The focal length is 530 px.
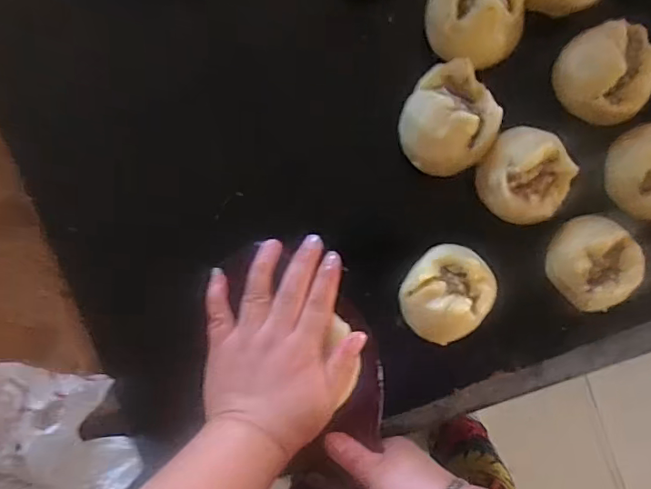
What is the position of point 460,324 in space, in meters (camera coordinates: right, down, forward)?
(0.109, 0.064, 0.406)

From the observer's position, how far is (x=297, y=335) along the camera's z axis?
1.328 feet

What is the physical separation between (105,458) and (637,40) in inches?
21.90

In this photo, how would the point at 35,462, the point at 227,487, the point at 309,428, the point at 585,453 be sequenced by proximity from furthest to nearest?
the point at 585,453 > the point at 35,462 > the point at 309,428 > the point at 227,487

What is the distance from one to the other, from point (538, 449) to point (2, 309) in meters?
1.15

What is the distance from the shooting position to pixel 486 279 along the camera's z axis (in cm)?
41.3

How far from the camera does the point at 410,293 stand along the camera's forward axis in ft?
1.37

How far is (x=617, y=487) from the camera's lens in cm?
113.5

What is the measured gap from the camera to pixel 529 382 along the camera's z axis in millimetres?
465

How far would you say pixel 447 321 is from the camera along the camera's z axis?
40.4 centimetres

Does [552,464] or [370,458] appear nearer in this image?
[370,458]

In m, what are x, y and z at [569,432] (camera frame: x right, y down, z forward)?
(0.589, 0.451, 1.169)

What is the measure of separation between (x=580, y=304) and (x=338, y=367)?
0.683ft

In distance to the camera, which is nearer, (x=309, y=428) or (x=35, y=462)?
(x=309, y=428)

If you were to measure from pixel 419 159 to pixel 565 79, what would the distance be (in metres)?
0.13

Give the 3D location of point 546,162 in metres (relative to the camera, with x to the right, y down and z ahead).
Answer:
(0.175, -0.064, 0.401)

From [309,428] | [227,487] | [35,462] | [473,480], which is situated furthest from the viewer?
[473,480]

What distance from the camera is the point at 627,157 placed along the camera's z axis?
0.40 meters

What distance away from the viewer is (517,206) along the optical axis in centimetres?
40.0

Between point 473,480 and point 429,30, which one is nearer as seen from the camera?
point 429,30

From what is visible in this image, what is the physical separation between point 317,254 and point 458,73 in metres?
0.18

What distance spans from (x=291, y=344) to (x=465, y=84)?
0.24 m

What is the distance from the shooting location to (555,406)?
3.865 feet
